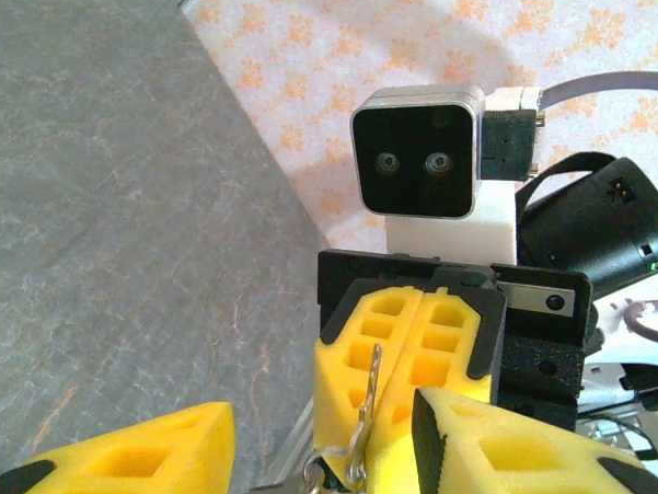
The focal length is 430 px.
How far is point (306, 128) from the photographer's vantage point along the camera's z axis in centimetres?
80.6

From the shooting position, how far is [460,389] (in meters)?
0.106

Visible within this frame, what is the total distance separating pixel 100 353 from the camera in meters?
0.363

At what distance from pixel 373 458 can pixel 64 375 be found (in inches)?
12.92

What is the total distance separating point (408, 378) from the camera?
0.370ft

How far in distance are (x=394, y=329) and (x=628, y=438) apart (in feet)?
2.730

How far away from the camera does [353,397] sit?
0.357 ft

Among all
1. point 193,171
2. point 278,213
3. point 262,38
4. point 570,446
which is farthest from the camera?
point 262,38

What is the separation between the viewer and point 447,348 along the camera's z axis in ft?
0.403

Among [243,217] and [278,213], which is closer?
[243,217]

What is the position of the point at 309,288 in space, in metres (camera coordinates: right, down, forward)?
(-0.032, 0.066, 0.687)

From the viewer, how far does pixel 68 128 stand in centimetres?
44.7

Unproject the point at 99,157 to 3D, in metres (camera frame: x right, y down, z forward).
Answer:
(-0.252, -0.099, 0.463)

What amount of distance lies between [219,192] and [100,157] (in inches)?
6.97

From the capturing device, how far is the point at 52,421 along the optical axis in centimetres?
31.0

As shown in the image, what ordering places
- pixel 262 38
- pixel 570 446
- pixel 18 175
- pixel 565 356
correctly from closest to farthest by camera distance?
pixel 570 446 → pixel 565 356 → pixel 18 175 → pixel 262 38

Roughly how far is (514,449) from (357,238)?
762 millimetres

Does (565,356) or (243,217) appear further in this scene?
(243,217)

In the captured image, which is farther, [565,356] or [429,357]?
[565,356]

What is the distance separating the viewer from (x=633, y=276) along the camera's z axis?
218 millimetres

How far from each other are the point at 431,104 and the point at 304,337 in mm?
515

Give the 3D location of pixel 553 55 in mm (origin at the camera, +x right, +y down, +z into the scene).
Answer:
(333, -285, 646)

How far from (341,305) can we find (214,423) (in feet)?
0.230
